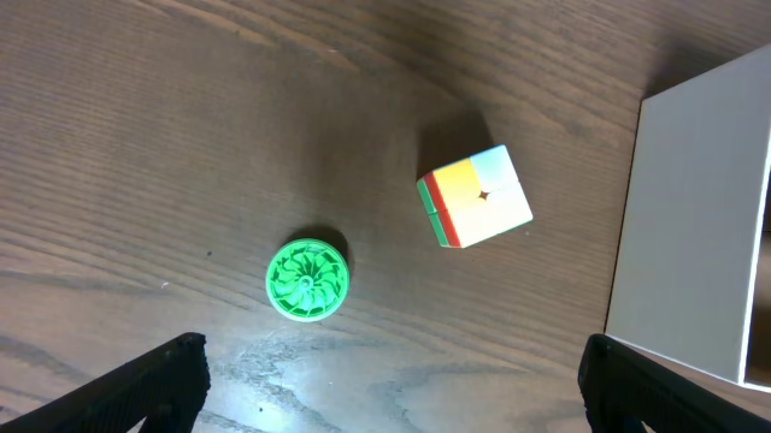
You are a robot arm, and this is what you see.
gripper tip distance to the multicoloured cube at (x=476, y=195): 0.154 m.
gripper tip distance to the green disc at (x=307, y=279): 0.153 m.
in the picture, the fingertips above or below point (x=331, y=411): Above.
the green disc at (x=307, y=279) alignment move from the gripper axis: Left: 0.049 m, down: 0.068 m.
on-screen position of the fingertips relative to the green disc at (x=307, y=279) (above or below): Below.
